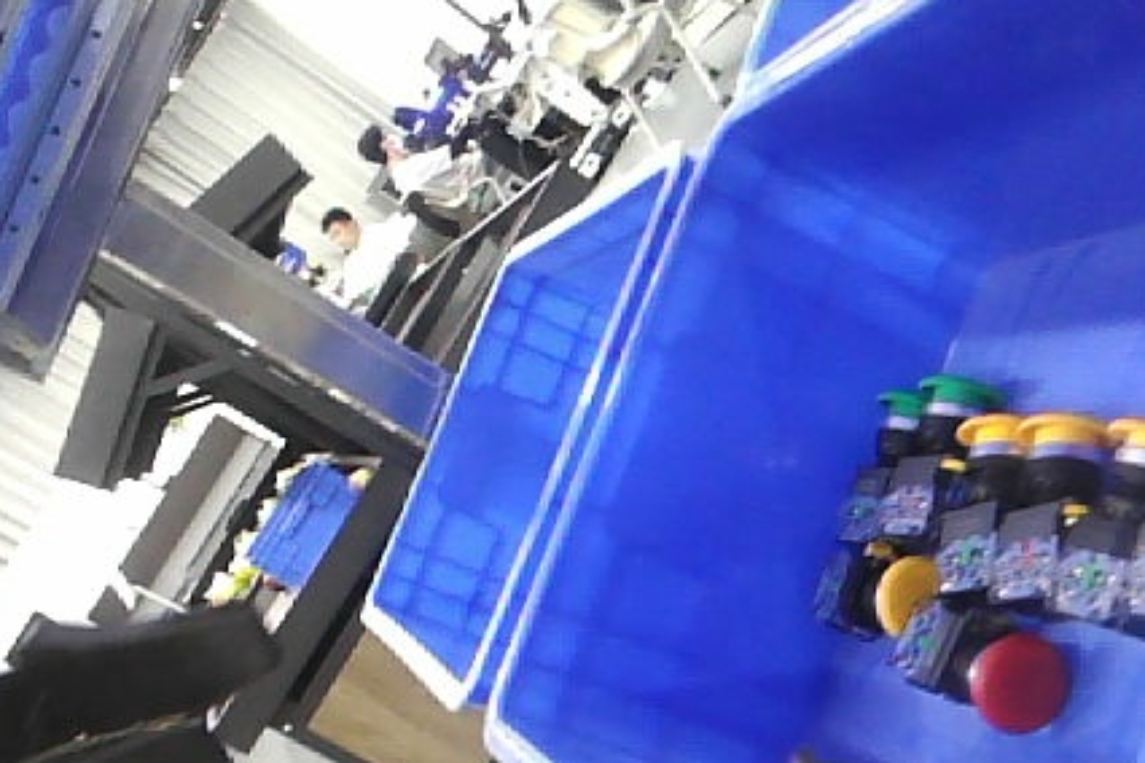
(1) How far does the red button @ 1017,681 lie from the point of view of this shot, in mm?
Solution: 501 mm.
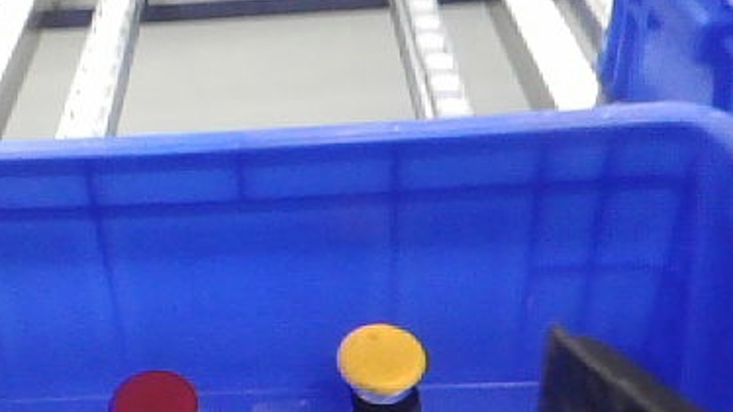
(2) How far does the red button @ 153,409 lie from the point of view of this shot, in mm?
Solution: 414 mm.
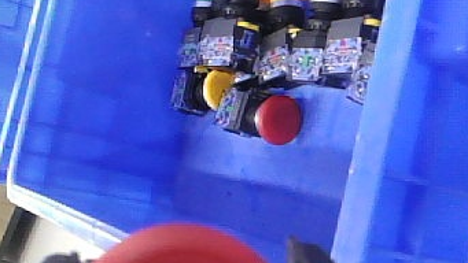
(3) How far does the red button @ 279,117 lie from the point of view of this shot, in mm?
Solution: 507 mm.
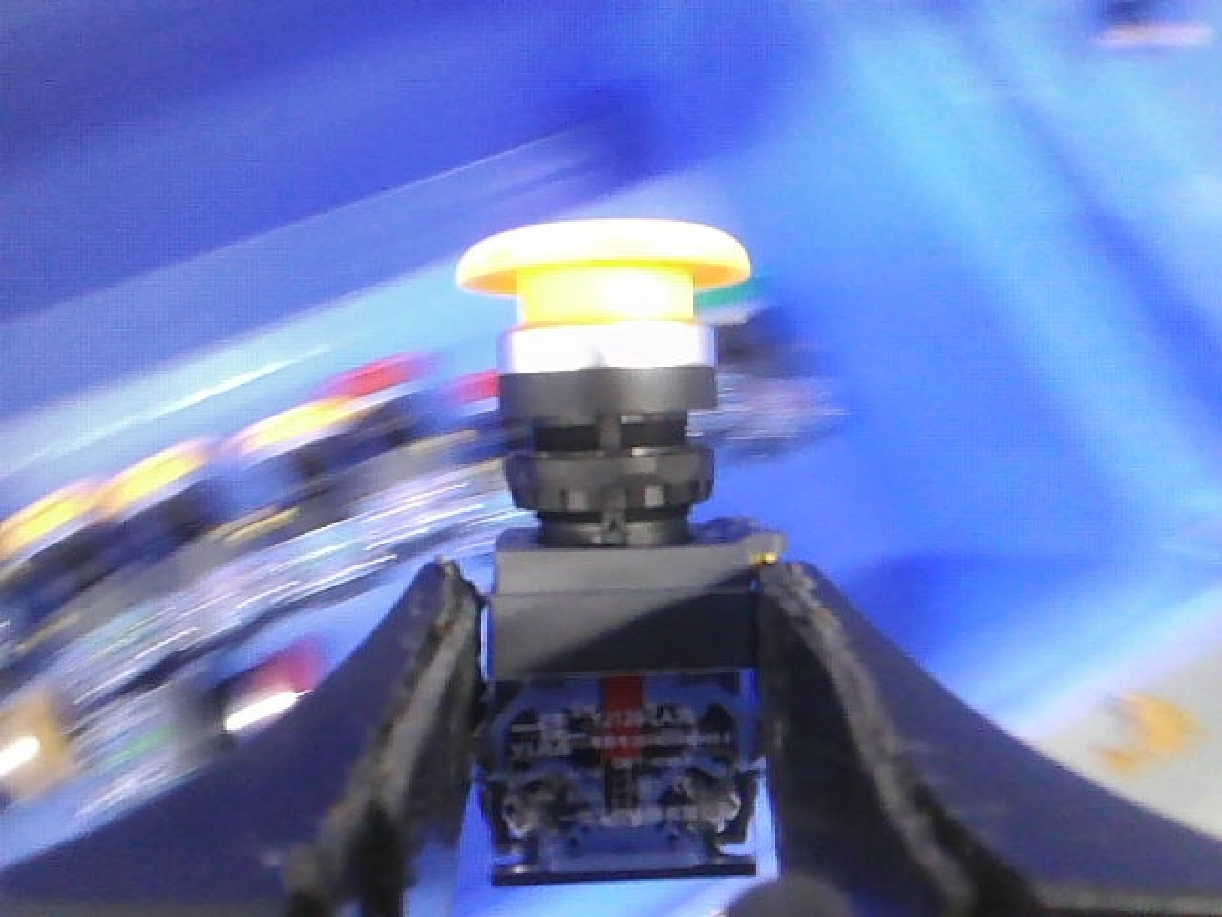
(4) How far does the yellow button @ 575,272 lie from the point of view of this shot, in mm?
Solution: 115 mm.
